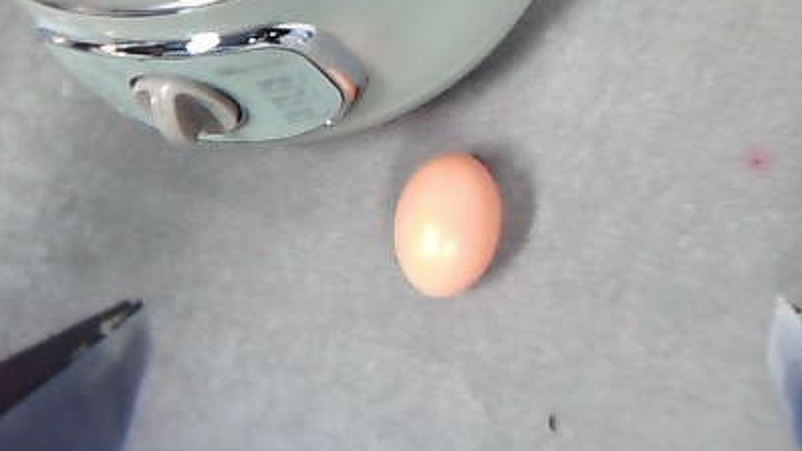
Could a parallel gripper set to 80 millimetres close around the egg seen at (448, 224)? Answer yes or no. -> Yes.
